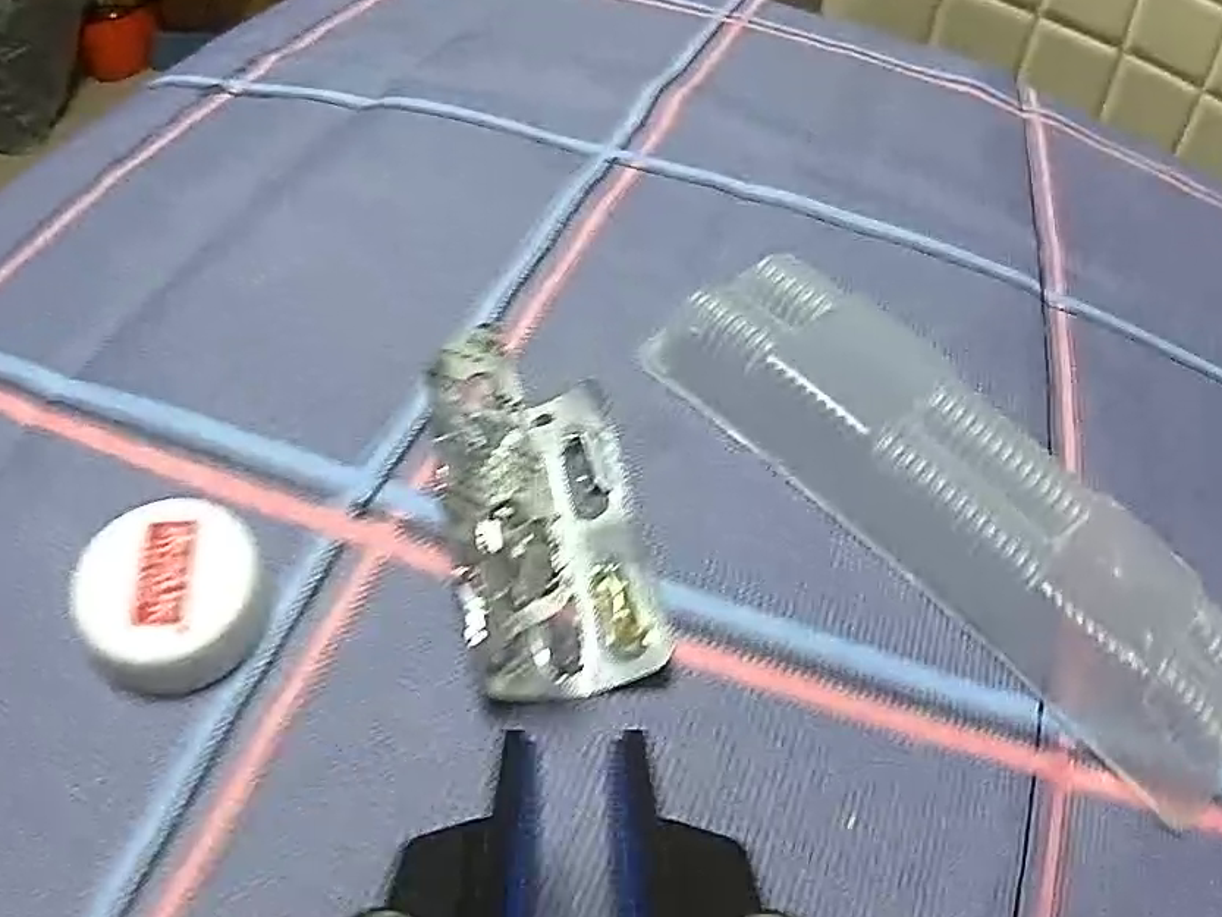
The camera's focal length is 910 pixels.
To reach the horizontal middle of the picture, the white round cap at x=169, y=597 must slide right.
In the frame, the foil packet at x=559, y=597 relative to the white round cap at x=169, y=597 is on the right.
